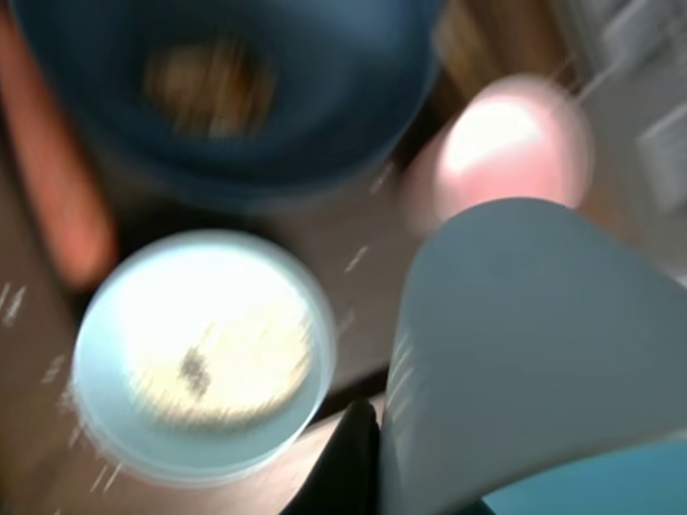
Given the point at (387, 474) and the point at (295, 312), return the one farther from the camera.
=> the point at (295, 312)
